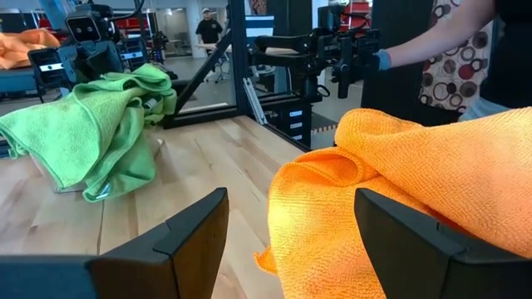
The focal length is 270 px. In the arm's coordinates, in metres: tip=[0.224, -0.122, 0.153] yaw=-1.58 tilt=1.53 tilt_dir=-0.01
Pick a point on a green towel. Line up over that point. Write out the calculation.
Green towel: at (78, 132)
Where the gripper would land: below the image
Offset right in the image ~ -0.270 m
Offset up in the image ~ 0.254 m
Image right, in the arm's axes = (cos(yaw), sin(yaw)) = (cos(-1.58), sin(-1.58)) = (-0.009, -1.000)
Image up, in the arm's axes = (-sin(yaw), cos(yaw)) = (1.000, -0.009)
Move = offset right * image right + offset up * image up = -0.270 * (-0.009, -1.000) + 0.254 * (1.000, -0.009) = (0.256, 0.268) m
Goal = tip + move = (0.224, -0.122) + (0.256, 0.268) = (0.480, 0.146) m
Length of the move = sqrt(0.256**2 + 0.268**2) = 0.371 m
Lined up before moving (within 0.02 m)? 0.371 >= 0.02, so no
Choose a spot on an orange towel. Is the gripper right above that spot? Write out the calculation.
Orange towel: at (451, 169)
Where the gripper would land: below the image
Offset right in the image ~ 0.090 m
Offset up in the image ~ 0.038 m
Image right, in the arm's axes = (cos(yaw), sin(yaw)) = (cos(-1.58), sin(-1.58)) = (-0.009, -1.000)
Image up, in the arm's axes = (-sin(yaw), cos(yaw)) = (1.000, -0.009)
Move = offset right * image right + offset up * image up = 0.090 * (-0.009, -1.000) + 0.038 * (1.000, -0.009) = (0.037, -0.090) m
Goal = tip + move = (0.224, -0.122) + (0.037, -0.090) = (0.261, -0.212) m
Length of the move = sqrt(0.037**2 + (-0.090)**2) = 0.097 m
Lined up (within 0.02 m)? 0.097 >= 0.02, so no
